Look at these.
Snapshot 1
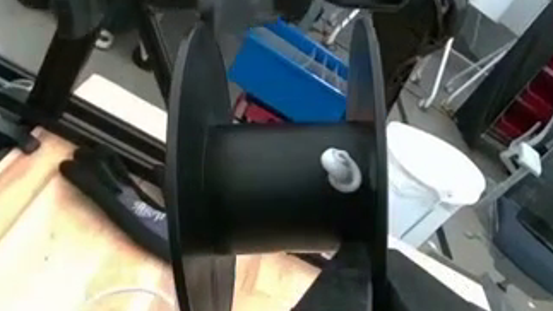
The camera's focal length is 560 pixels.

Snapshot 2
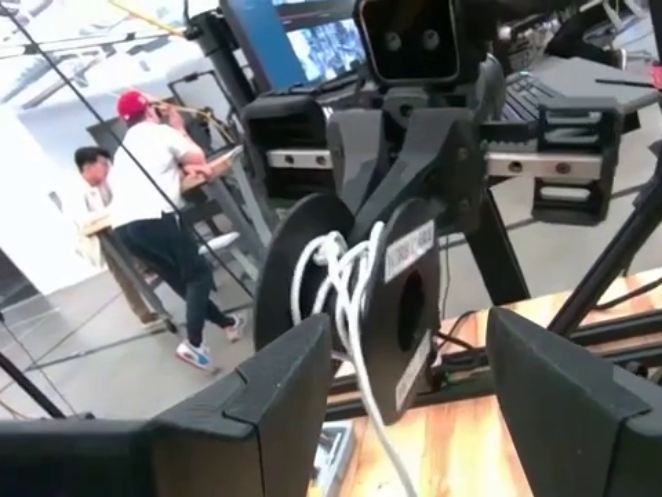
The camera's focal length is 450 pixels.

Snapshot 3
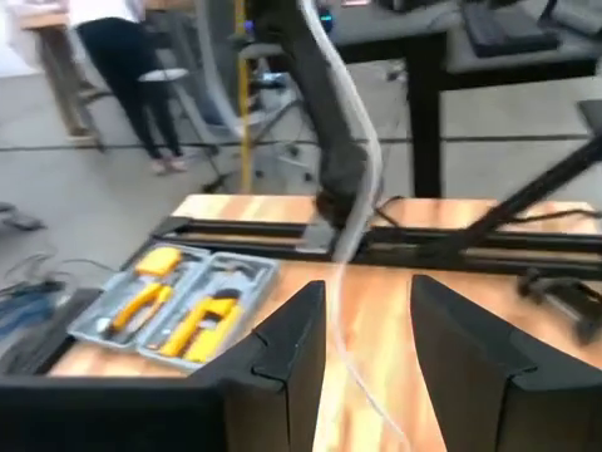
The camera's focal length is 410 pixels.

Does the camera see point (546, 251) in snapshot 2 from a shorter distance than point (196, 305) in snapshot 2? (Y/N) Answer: Y
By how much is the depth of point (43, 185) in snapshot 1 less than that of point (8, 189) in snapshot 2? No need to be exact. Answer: 3897 mm
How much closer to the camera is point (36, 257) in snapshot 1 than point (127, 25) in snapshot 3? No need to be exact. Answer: 1645 mm
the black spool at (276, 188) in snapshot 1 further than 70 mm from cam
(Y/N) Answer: Y
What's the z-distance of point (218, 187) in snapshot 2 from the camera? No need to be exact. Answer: 2875 mm
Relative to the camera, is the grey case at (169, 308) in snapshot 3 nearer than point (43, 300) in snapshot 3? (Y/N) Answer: Y
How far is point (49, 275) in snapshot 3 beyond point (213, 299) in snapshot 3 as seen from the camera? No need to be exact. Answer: 1536 mm
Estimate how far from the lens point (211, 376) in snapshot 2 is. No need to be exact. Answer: 2661 mm
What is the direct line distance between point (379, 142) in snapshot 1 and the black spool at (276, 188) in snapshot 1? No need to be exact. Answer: 22 mm
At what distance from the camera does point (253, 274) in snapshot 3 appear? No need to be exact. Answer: 629 mm
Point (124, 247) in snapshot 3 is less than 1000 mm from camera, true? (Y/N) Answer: N
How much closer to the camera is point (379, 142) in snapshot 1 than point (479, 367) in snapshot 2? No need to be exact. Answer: 489 mm
